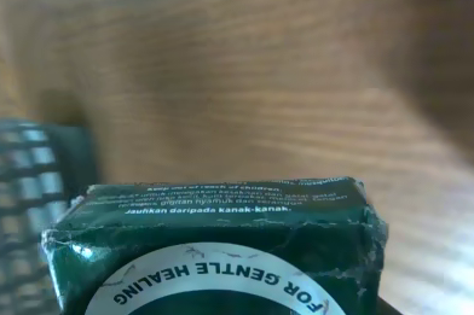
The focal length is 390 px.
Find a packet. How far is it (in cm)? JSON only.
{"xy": [215, 274], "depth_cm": 6.7}
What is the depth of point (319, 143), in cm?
17.0
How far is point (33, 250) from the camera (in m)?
0.386
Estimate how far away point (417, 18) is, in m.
0.124
